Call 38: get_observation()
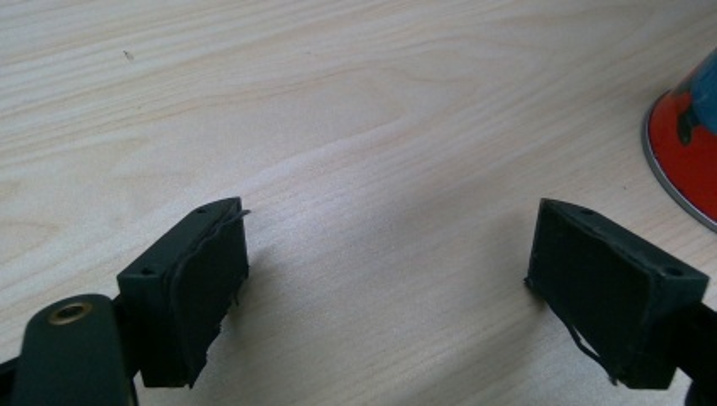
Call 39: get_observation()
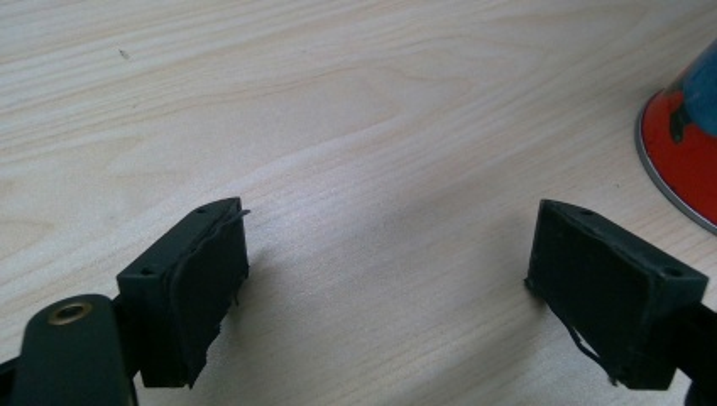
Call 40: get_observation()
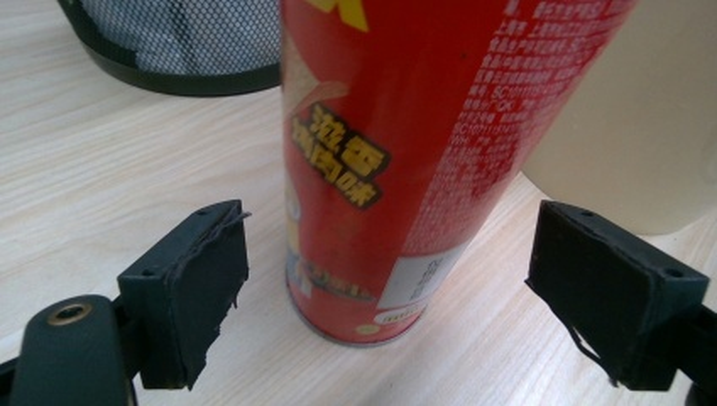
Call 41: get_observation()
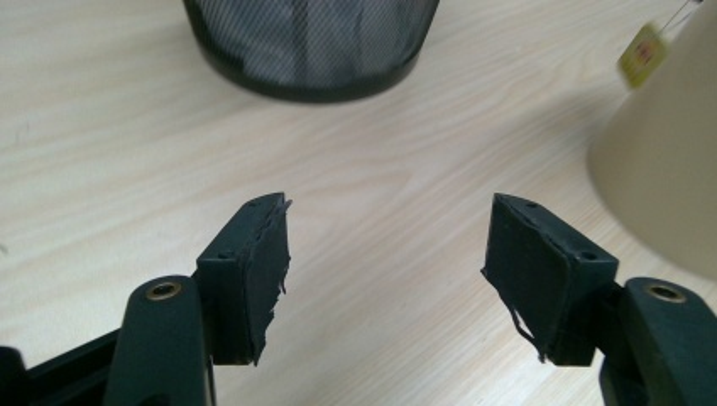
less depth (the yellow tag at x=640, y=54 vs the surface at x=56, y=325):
the surface at x=56, y=325
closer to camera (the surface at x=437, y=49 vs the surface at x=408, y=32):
the surface at x=408, y=32
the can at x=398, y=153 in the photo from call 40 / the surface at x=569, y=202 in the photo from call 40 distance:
19 centimetres
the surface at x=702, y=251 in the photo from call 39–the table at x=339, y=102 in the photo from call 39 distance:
12 centimetres
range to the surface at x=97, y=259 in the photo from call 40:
17 centimetres
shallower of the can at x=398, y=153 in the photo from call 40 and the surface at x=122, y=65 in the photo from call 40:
the can at x=398, y=153 in the photo from call 40
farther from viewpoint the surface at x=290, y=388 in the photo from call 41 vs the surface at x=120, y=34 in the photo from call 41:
the surface at x=120, y=34 in the photo from call 41
